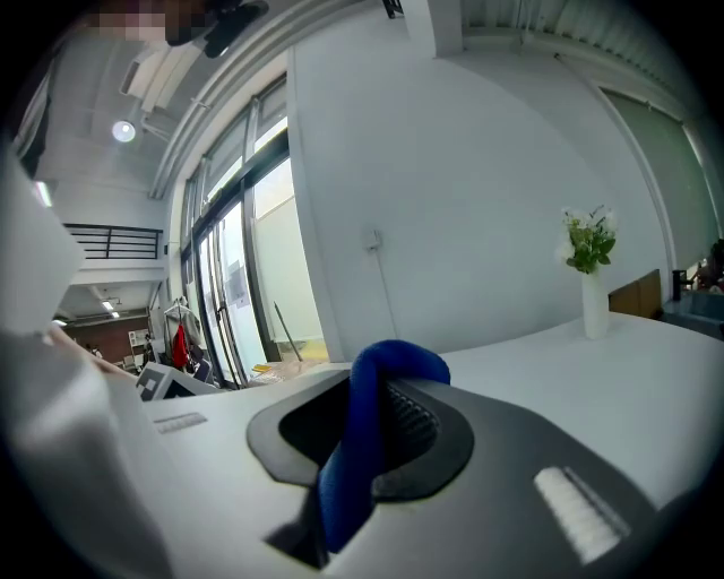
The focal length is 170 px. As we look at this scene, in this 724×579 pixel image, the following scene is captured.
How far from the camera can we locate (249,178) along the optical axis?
1432 mm

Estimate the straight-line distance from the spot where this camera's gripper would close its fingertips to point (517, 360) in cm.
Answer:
50.2

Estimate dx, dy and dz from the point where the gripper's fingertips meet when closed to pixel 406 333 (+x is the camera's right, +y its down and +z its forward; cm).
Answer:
(18.5, 14.3, 61.4)

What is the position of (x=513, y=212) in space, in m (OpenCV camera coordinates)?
(0.586, -0.301, 0.528)

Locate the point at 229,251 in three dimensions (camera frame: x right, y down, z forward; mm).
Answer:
(-1562, -415, 1655)

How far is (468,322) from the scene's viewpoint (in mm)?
620

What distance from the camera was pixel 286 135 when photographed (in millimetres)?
1178

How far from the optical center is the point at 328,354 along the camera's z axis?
0.857m

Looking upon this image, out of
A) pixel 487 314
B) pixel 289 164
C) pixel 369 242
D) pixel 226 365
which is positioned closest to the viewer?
pixel 487 314

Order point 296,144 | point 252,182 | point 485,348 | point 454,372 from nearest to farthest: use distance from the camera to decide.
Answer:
1. point 454,372
2. point 485,348
3. point 296,144
4. point 252,182

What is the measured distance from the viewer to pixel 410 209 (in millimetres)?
682

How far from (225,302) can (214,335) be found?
73.4 centimetres

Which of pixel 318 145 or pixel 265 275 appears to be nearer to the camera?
pixel 318 145

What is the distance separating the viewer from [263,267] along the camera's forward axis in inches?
57.55

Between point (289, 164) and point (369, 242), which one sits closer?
point (369, 242)

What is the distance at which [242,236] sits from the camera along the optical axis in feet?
4.732

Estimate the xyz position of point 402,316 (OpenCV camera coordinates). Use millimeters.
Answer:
(158, 122, 725)

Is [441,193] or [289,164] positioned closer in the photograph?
[441,193]

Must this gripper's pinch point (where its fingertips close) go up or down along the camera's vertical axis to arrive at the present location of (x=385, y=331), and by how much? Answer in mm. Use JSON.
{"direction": "down", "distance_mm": 145}

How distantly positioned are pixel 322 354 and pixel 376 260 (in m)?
0.914

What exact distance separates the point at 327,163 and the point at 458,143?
2.179 ft

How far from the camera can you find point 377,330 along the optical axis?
77.0 centimetres

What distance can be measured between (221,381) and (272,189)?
278.0 centimetres

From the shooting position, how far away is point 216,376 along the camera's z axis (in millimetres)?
1966

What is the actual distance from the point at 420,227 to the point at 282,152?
1.531m

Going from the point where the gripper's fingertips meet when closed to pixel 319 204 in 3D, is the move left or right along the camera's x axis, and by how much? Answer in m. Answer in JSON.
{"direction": "left", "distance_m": 0.235}

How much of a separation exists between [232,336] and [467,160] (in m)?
2.583
